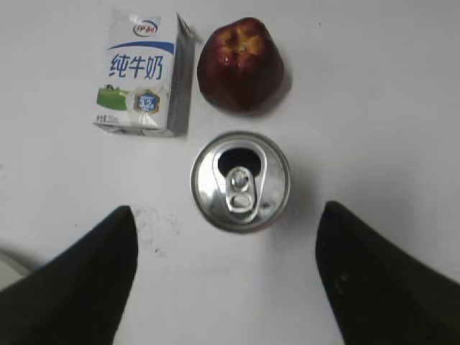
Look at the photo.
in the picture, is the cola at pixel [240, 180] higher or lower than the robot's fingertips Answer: Higher
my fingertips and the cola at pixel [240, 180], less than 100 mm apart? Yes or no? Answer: Yes
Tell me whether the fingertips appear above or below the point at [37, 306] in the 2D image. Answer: Above
